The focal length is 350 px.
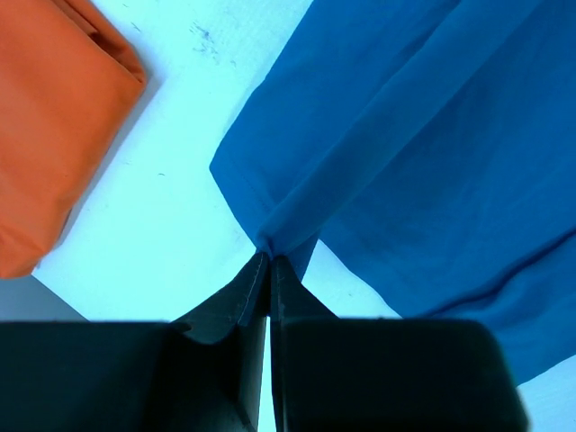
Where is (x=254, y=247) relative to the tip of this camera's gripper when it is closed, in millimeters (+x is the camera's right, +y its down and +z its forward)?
(-16, 1, 98)

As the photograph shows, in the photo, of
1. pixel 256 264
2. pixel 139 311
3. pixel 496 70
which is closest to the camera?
pixel 256 264

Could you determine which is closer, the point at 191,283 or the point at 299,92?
the point at 299,92

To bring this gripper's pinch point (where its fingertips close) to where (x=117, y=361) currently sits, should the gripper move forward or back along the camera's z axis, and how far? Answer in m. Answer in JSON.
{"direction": "back", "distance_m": 0.113}

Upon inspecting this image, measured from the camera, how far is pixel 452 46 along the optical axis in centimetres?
15.4

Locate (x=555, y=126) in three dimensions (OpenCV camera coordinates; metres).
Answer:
(0.129, -0.045, 0.165)

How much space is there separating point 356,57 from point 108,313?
305mm

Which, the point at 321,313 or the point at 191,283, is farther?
the point at 191,283

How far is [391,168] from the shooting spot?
193mm

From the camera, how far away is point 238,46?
19.2 cm

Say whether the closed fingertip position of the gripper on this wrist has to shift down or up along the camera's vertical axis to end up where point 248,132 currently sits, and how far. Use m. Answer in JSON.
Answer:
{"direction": "up", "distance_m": 0.070}

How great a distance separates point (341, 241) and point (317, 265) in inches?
1.13

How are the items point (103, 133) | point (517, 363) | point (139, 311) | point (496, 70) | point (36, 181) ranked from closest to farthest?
1. point (517, 363)
2. point (496, 70)
3. point (103, 133)
4. point (36, 181)
5. point (139, 311)

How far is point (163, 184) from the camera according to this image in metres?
0.246

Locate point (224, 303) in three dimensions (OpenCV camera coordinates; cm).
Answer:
(-1.5, 2.1, 9.1)

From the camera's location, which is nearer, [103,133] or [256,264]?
[256,264]

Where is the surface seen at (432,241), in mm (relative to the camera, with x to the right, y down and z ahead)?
(87, 12, 206)

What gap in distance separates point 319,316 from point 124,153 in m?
0.214

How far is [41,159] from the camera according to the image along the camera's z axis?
233 mm

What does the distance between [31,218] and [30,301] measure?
138mm

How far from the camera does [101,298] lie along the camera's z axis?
322mm

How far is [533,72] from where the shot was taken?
0.158 metres

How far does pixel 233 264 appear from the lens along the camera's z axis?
0.850 feet

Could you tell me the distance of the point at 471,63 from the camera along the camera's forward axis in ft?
0.525

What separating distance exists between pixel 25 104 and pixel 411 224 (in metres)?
0.246

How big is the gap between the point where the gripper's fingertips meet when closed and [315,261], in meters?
0.094

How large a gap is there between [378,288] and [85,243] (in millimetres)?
241
